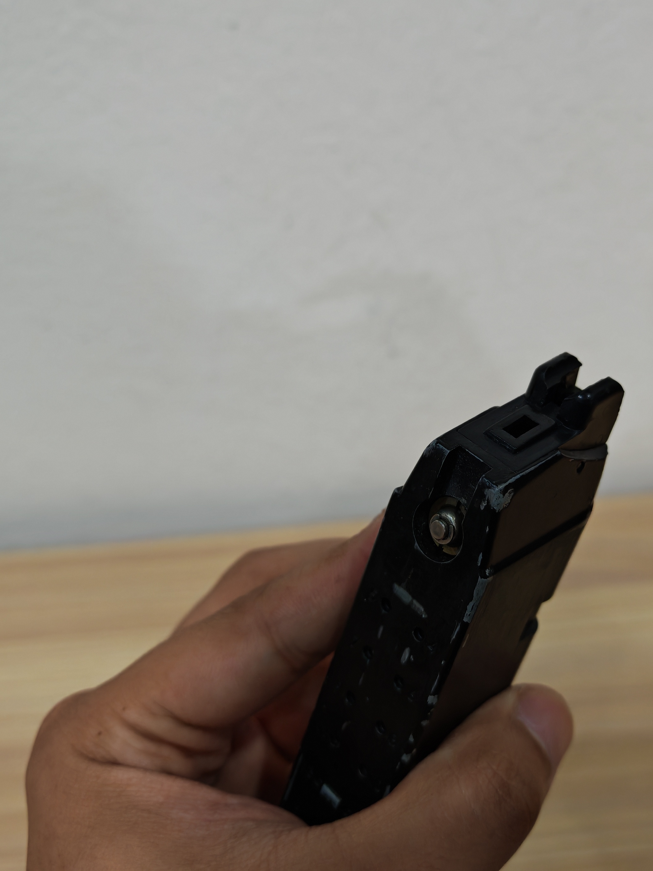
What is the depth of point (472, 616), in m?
0.160
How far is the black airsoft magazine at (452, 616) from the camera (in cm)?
17.3
